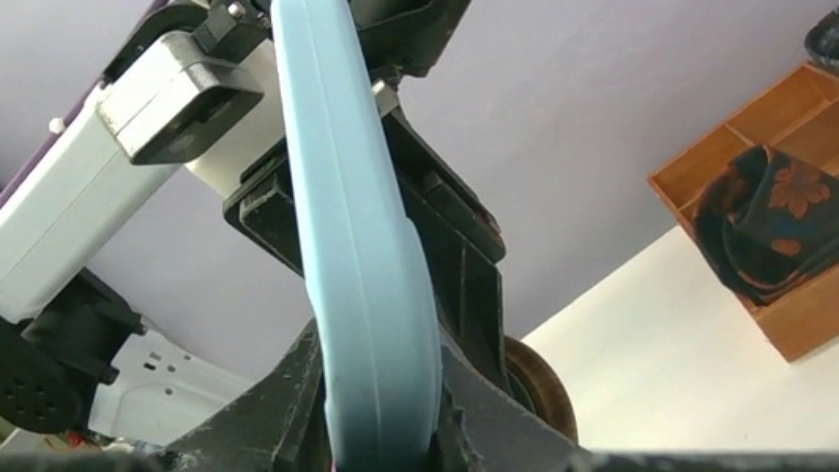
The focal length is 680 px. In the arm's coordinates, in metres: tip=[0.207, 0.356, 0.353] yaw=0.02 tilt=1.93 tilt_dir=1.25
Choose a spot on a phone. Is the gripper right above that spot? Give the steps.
Phone: at (355, 234)
Spot straight below the gripper: below the image
Gap right in the image ≈ 0.026 m
Gap up in the image ≈ -0.049 m, after correcting for the viewing angle (in raw pixels, the point is above the landing spot)
Image right, in the arm's axes = (cos(yaw), sin(yaw)) = (cos(0.02), sin(0.02)) = (1.000, 0.020)
Image up, in the arm's axes = (-sin(yaw), cos(yaw)) = (-0.020, 1.000)
Move = gap right × image right + gap up × image up = 0.026 × (1.000, 0.020) + (-0.049) × (-0.020, 1.000) = (0.027, -0.048) m
Goal = tip + move = (0.207, 0.356) + (0.027, -0.048) = (0.234, 0.308) m
Length of the move = √(0.027² + (-0.048)²) = 0.055 m
Lined up (within 0.02 m)? 0.055 ≥ 0.02, so no
